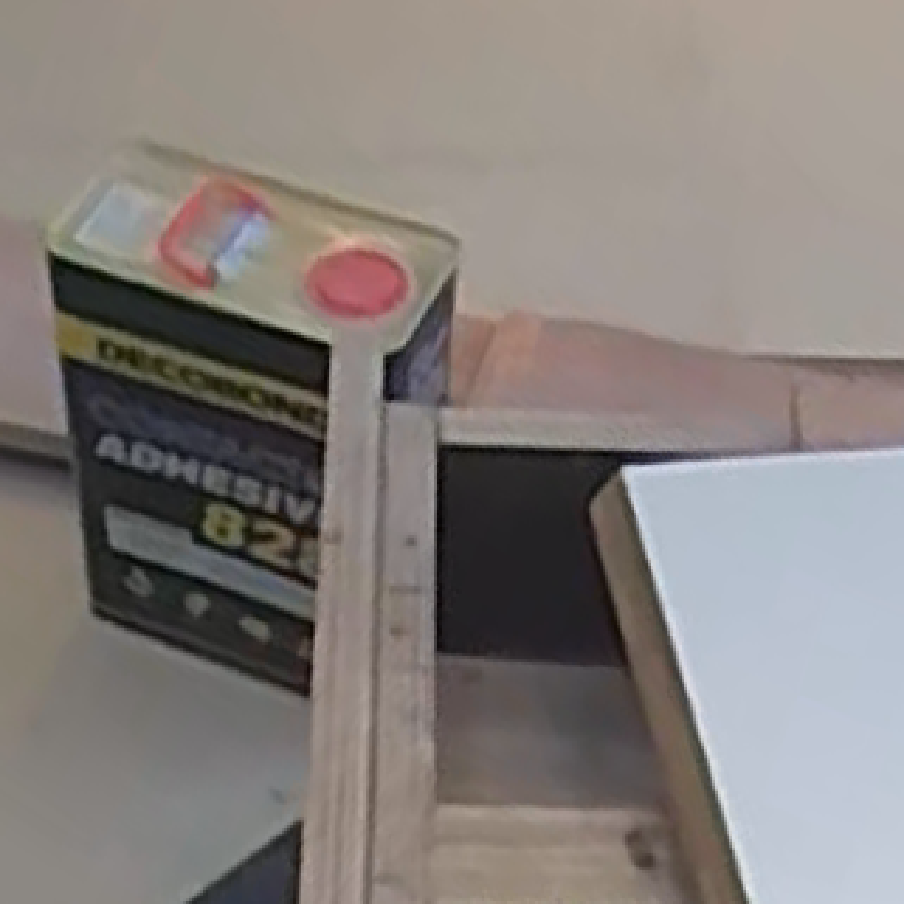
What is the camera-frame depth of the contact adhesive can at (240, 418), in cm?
97.8
